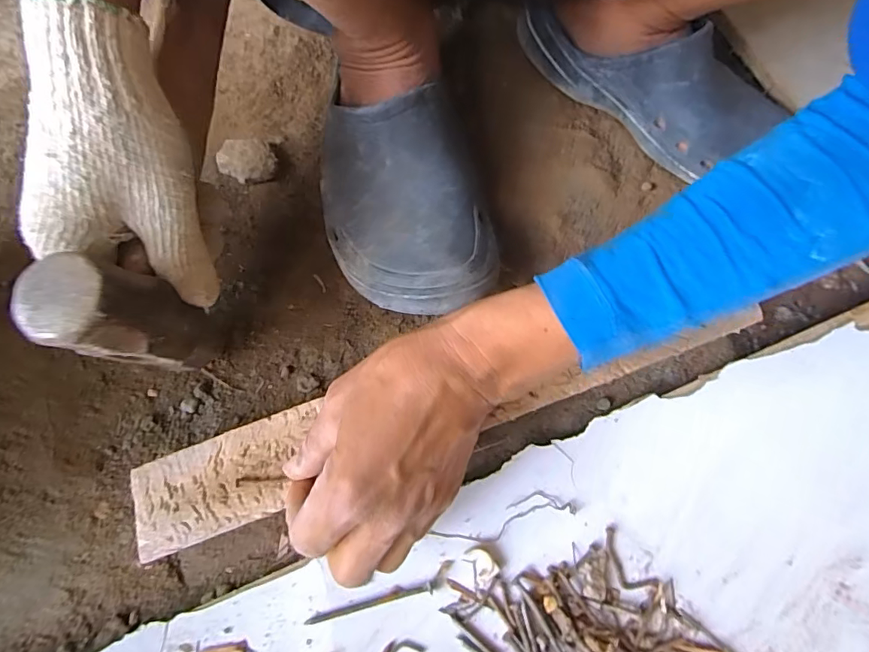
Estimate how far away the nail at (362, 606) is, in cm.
28.8
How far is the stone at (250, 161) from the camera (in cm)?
39.4
